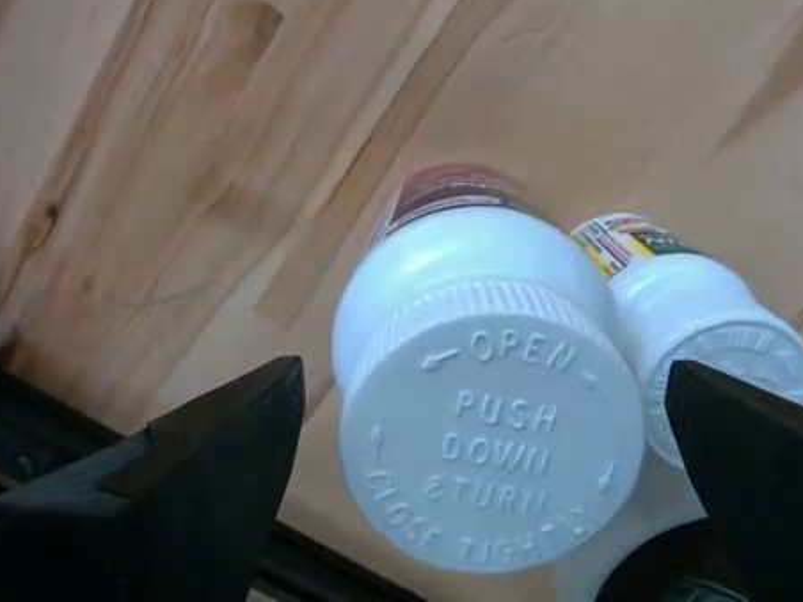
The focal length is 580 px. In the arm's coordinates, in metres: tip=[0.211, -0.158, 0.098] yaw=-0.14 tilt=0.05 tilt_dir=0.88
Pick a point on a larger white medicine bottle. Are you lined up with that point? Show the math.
Larger white medicine bottle: pixel (487, 414)
Going straight down, the gripper lands at: (493, 363)
Gap right in the image ≈ 0.000 m
Gap up in the image ≈ -0.012 m
Image right, in the arm's axes = (cos(yaw), sin(yaw)) = (cos(-0.14), sin(-0.14)) = (0.990, -0.140)
Image up, in the arm's axes = (-sin(yaw), cos(yaw)) = (0.140, 0.990)
Move = gap right × image right + gap up × image up = 0.000 × (0.990, -0.140) + (-0.012) × (0.140, 0.990) = (-0.002, -0.012) m
Target = tip + move = (0.211, -0.158) + (-0.002, -0.012) = (0.209, -0.170) m
Length of the move = √((-0.002)² + (-0.012)²) = 0.012 m
Lined up (within 0.02 m)? 0.012 < 0.02, so yes
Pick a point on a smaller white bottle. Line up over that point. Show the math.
Smaller white bottle: pixel (700, 325)
Going straight down, the gripper lands at: (493, 363)
Gap right in the image ≈ 0.060 m
Gap up in the image ≈ -0.006 m (measured in the arm's xy plane; from this camera angle, the point appears above the landing spot)
Image right, in the arm's axes = (cos(yaw), sin(yaw)) = (cos(-0.14), sin(-0.14)) = (0.990, -0.140)
Image up, in the arm's axes = (-sin(yaw), cos(yaw)) = (0.140, 0.990)
Move = gap right × image right + gap up × image up = 0.060 × (0.990, -0.140) + (-0.006) × (0.140, 0.990) = (0.059, -0.014) m
Target = tip + move = (0.211, -0.158) + (0.059, -0.014) = (0.270, -0.172) m
Length of the move = √(0.059² + (-0.014)²) = 0.061 m
Lined up before the move (within 0.02 m)? 0.061 ≥ 0.02, so no
